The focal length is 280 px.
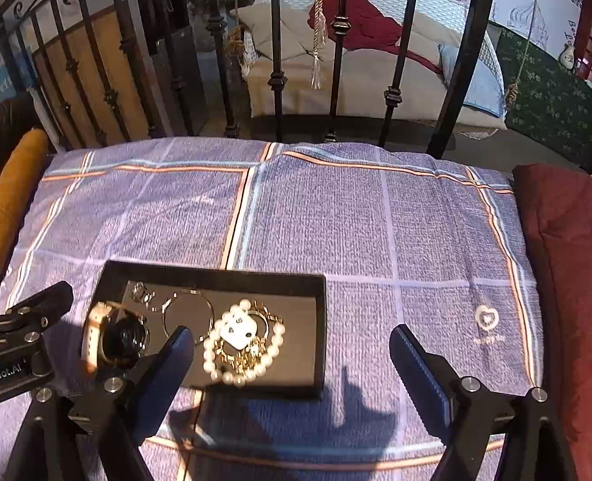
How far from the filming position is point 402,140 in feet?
3.888

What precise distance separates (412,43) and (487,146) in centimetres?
78.0

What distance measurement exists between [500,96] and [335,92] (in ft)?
2.866

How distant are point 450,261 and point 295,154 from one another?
0.217 metres

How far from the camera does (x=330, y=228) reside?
282 millimetres

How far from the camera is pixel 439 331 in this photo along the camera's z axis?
0.217 m

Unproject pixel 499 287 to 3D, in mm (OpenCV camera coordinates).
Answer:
(217, 47, 229)

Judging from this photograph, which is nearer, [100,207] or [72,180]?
[100,207]

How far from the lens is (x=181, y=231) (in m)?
0.278

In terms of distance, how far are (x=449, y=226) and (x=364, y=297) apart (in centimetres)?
13.7

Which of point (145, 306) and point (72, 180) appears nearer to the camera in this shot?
point (145, 306)

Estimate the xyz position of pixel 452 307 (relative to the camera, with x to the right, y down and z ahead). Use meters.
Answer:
(0.152, 0.063, 0.230)

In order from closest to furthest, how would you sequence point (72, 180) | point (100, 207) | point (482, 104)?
1. point (100, 207)
2. point (72, 180)
3. point (482, 104)

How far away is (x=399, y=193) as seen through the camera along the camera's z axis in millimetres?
308

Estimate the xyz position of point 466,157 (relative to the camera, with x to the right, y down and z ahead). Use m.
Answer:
(0.894, -0.442, 1.196)

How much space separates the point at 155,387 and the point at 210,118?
1.467 metres

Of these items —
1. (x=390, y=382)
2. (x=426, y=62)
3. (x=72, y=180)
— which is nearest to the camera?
(x=390, y=382)

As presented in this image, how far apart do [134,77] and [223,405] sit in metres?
0.682

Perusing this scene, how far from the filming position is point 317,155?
1.096 feet

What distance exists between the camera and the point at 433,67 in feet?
3.142

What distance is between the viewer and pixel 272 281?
21.8cm

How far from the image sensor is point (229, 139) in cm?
39.4

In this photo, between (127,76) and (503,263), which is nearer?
(503,263)
